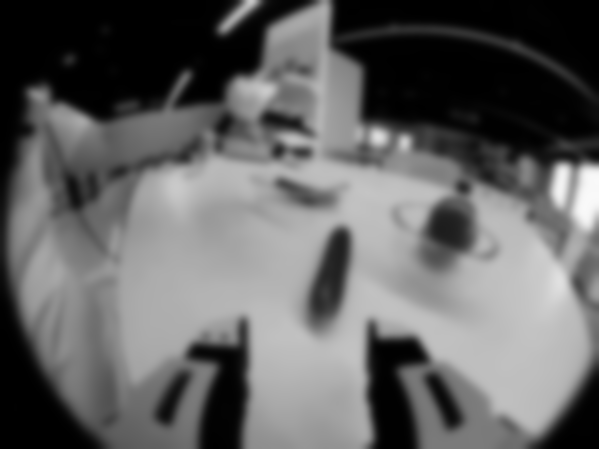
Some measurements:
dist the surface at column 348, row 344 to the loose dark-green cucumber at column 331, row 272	71 mm
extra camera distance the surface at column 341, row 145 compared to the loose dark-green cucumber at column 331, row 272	2884 mm
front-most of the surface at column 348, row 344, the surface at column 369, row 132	the surface at column 348, row 344
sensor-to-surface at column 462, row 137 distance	4148 mm
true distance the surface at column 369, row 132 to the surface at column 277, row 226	5953 mm
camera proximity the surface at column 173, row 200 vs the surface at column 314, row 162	the surface at column 173, row 200
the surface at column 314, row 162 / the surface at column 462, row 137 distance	5890 mm
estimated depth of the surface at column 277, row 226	334 mm
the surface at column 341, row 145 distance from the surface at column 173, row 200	3042 mm
